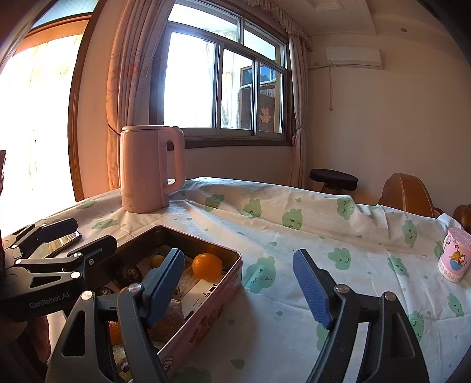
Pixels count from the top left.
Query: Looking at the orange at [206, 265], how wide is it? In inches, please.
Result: around 1.5 in
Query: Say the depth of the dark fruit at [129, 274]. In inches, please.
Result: around 7.3 in
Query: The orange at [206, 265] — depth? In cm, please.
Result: around 21.4 cm
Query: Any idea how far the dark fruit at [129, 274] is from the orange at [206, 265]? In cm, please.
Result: around 10.2 cm
